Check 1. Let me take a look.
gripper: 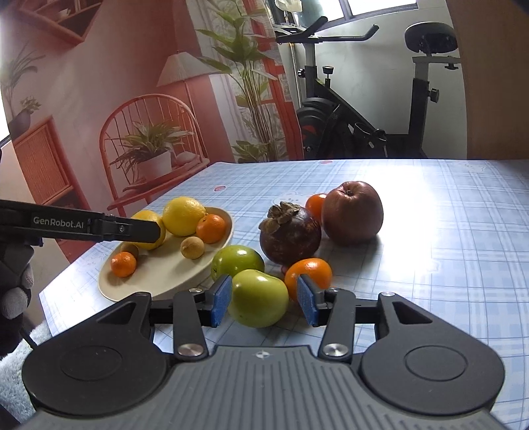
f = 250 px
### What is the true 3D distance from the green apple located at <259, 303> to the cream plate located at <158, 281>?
16.2 centimetres

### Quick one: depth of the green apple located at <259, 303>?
15.9 centimetres

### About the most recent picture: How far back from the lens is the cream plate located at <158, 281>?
26.7 centimetres

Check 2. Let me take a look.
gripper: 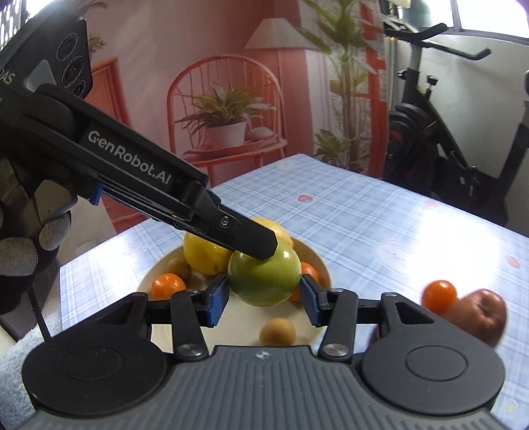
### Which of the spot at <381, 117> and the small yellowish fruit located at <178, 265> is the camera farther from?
the spot at <381, 117>

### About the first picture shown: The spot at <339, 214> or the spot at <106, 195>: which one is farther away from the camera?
the spot at <106, 195>

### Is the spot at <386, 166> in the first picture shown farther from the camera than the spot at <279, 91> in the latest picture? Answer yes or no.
no

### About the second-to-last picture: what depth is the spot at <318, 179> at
40.6 centimetres

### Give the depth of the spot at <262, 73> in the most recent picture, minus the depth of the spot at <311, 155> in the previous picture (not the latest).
-56.0 centimetres

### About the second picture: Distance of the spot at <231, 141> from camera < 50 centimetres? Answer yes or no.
no

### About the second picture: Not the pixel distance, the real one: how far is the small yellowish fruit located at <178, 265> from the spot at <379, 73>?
105.4 centimetres

